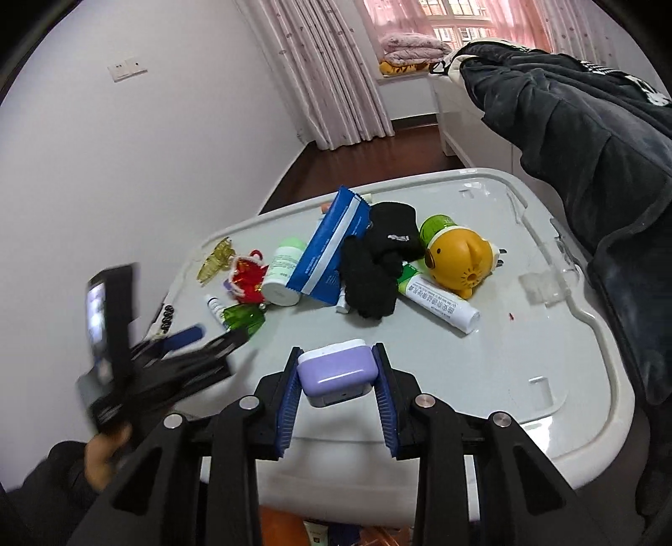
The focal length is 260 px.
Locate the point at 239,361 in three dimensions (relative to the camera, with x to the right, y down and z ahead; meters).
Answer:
(-0.114, 0.080, 0.274)

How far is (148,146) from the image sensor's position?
0.574 m

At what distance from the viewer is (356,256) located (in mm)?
257

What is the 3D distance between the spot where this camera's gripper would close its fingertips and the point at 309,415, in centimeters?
10.9

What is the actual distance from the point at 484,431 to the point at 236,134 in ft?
4.508

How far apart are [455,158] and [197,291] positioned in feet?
4.551

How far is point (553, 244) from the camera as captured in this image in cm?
21.2

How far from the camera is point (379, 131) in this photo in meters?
1.615

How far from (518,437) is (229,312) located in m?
0.300

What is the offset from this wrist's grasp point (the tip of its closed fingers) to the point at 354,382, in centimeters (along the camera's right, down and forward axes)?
(0.5, -0.1, -3.4)

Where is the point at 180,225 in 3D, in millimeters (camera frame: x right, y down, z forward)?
(-540, -225, 744)

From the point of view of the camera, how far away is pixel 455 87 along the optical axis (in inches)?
22.36

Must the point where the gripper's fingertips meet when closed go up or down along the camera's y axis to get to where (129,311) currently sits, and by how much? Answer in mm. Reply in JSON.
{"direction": "up", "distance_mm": 24}

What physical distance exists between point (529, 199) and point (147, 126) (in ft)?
3.413

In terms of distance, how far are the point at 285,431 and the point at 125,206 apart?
0.805 m

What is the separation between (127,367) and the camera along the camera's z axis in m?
0.120

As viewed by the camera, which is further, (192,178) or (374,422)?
(192,178)

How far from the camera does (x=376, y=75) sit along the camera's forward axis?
1.342 metres

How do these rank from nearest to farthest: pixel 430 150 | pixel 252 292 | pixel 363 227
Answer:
pixel 363 227, pixel 252 292, pixel 430 150

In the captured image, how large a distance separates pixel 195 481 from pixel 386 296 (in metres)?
0.213

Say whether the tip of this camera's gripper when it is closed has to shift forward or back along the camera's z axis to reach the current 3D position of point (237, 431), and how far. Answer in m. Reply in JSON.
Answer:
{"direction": "back", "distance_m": 0.068}

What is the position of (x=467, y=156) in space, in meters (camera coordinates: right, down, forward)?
(0.494, -0.517, 0.806)

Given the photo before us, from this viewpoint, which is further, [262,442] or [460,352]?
[460,352]

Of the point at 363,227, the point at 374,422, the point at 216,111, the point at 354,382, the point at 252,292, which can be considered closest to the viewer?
the point at 354,382

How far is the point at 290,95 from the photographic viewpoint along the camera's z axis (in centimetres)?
147.4

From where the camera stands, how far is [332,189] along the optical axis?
1.349 m

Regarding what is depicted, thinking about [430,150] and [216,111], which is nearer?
[216,111]
